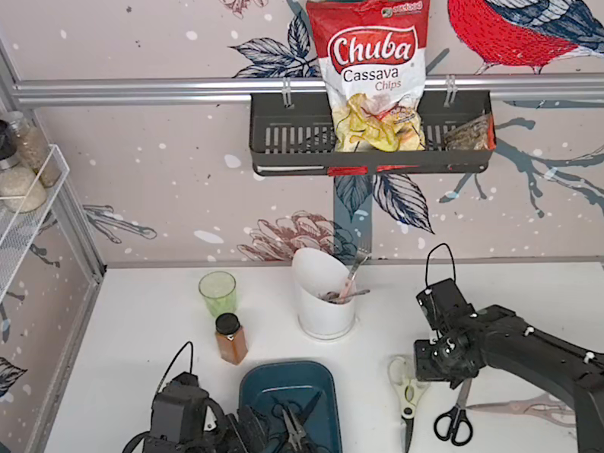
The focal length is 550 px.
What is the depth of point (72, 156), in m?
1.067
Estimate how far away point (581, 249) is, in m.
1.249
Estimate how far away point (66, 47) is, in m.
0.907
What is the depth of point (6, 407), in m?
0.954
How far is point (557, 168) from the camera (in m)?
1.128
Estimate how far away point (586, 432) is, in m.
0.552
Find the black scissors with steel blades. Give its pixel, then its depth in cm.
(456, 424), 96.9 cm
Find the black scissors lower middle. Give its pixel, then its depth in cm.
(276, 451), 93.8 cm
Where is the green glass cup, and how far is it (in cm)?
(218, 289), 110.8 cm
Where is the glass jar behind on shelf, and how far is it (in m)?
(34, 151), 0.865 m
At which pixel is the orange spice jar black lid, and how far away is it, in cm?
(232, 343), 102.4 cm
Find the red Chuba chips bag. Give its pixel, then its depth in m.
(376, 79), 0.841 m
